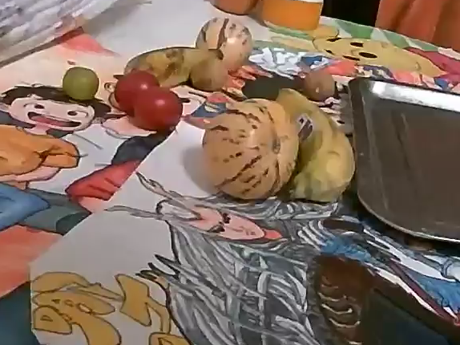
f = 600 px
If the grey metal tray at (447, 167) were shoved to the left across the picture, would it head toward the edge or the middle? the middle
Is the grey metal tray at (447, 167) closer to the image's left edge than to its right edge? no
